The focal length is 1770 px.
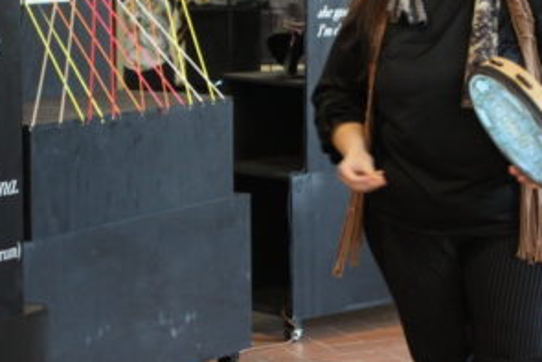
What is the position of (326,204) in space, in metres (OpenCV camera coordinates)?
(0.21, 0.09, 6.79)

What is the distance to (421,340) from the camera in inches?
162

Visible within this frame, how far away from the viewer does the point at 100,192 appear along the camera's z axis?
17.6 ft

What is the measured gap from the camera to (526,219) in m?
3.81

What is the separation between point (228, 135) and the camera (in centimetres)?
594

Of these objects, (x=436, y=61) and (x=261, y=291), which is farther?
(x=261, y=291)

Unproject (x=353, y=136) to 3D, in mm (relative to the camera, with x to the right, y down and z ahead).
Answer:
(186, -99, 4001)

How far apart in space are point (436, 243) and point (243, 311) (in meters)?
2.17

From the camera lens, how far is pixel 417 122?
12.8ft

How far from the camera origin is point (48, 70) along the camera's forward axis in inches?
250

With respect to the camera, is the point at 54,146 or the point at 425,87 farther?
the point at 54,146

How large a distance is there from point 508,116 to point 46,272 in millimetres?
1946

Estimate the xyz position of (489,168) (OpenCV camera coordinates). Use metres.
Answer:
(0.48, -0.03, 3.87)

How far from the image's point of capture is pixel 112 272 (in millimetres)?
5462

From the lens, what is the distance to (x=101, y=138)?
5.32 meters

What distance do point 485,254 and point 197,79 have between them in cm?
734

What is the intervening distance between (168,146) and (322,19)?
122 cm

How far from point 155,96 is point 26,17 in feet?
2.08

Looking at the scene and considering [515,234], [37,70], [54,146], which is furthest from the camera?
[37,70]

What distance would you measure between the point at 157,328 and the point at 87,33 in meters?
1.36

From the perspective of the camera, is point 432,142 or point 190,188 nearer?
point 432,142

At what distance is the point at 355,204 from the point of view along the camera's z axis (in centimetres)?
412

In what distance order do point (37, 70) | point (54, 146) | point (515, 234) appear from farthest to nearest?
point (37, 70) → point (54, 146) → point (515, 234)
